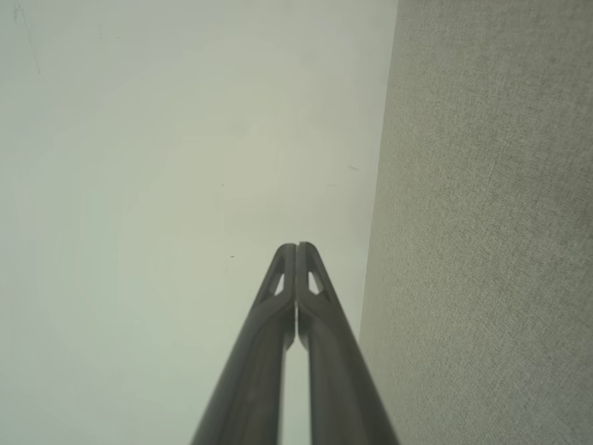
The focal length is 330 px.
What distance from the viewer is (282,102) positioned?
1.691 ft

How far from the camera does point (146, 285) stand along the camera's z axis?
60.0cm

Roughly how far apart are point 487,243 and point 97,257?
23.66 inches

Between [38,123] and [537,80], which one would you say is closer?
[537,80]

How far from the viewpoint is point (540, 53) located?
6.22 inches

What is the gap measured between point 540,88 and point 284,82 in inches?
15.95

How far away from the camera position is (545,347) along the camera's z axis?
154 mm

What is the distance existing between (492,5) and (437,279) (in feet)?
0.612

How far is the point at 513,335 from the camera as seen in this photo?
17.4cm

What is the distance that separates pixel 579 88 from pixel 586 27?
0.081ft

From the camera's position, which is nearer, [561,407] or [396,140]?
[561,407]

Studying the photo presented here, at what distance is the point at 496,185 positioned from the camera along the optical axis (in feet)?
0.622

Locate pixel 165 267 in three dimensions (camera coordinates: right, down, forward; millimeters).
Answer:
(-238, 81, 591)

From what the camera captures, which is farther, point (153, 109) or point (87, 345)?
point (87, 345)

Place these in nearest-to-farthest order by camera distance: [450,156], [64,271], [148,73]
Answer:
[450,156] → [148,73] → [64,271]

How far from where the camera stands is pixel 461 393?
222mm

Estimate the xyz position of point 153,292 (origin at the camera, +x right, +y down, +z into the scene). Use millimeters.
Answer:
(-267, 131, 605)

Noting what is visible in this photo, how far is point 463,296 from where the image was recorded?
0.723ft

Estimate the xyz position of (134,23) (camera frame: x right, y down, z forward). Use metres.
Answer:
(-0.223, -0.273, 0.465)

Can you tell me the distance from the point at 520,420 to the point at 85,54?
24.54 inches

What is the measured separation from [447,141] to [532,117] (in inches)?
3.20

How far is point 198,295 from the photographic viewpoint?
614mm

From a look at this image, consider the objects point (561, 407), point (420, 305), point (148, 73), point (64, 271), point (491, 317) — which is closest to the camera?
point (561, 407)
